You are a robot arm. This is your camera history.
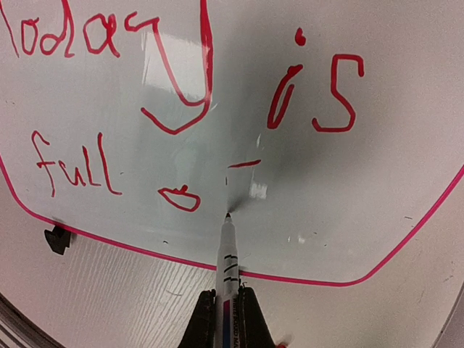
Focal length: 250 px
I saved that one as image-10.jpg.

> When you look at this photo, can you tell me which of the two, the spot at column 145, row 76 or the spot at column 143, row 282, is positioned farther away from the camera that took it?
The spot at column 143, row 282 is further away.
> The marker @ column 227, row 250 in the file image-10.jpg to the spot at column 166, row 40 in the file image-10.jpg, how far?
Roughly 10.3 centimetres.
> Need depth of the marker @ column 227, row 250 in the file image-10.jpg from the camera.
I'd say 11.8 centimetres.
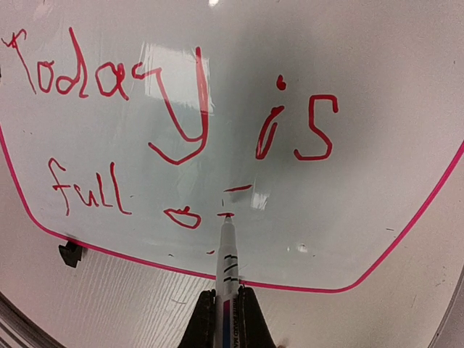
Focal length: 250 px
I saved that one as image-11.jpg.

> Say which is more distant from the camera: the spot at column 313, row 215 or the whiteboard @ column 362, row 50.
I think the spot at column 313, row 215.
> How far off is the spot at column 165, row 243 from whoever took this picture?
It's about 19.8 centimetres away.
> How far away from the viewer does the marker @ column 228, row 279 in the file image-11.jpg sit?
The depth is 9.9 centimetres.
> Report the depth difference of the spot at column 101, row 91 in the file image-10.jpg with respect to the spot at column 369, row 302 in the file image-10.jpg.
Close to -10.7 centimetres.
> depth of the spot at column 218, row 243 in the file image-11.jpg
19.1 centimetres or so.
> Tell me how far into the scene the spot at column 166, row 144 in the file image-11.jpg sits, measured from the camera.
Roughly 14.5 centimetres from the viewpoint.
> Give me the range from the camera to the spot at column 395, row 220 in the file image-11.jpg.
It's roughly 16.4 centimetres from the lens.
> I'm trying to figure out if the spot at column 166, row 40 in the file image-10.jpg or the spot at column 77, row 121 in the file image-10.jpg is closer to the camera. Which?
The spot at column 166, row 40 in the file image-10.jpg is closer to the camera.
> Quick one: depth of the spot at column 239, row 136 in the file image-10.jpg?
Approximately 12.6 centimetres.
